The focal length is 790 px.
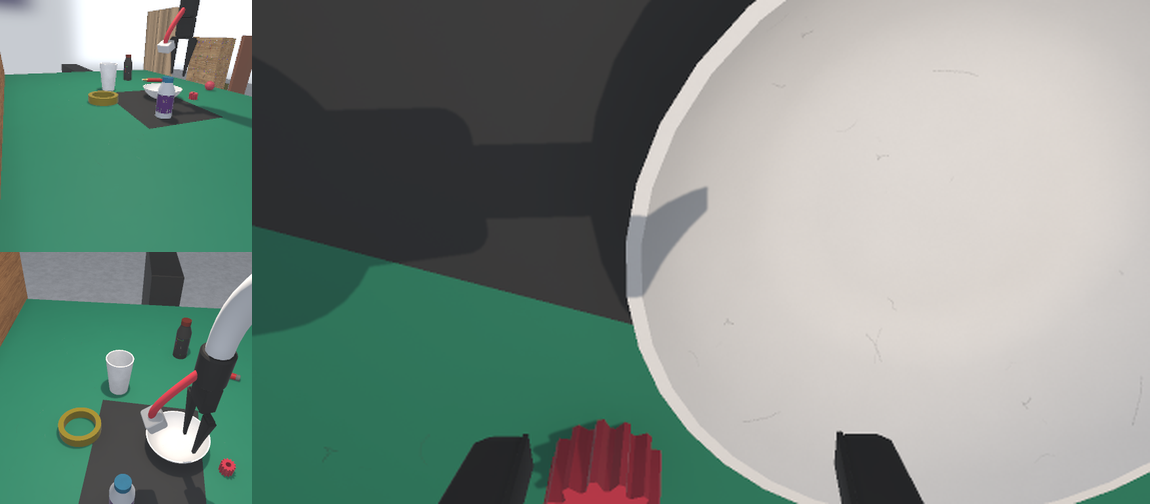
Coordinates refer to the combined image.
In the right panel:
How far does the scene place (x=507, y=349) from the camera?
212mm

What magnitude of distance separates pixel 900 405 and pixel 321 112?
6.13 inches

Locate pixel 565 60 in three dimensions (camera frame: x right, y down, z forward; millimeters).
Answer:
(-30, -42, 173)

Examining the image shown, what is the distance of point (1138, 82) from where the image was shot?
6.61 inches

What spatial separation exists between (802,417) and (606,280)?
60 mm

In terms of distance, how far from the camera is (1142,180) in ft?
0.59

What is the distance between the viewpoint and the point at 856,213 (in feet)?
0.62

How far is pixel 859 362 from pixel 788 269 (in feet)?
0.11

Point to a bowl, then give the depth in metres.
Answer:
(948, 223), 0.190 metres

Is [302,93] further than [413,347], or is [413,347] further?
[413,347]

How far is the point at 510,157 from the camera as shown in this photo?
0.603 ft

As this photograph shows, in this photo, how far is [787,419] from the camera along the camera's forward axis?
0.20 meters

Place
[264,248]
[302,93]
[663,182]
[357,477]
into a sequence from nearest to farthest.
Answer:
[663,182] < [302,93] < [264,248] < [357,477]

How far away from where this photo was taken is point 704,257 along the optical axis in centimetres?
17.7

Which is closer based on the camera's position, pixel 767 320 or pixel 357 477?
pixel 767 320

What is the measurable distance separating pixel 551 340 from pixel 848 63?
0.10 metres

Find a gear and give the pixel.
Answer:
[604,482]

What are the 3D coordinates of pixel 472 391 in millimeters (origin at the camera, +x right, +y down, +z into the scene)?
(-63, 38, 219)

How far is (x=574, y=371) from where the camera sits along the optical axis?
21.6cm
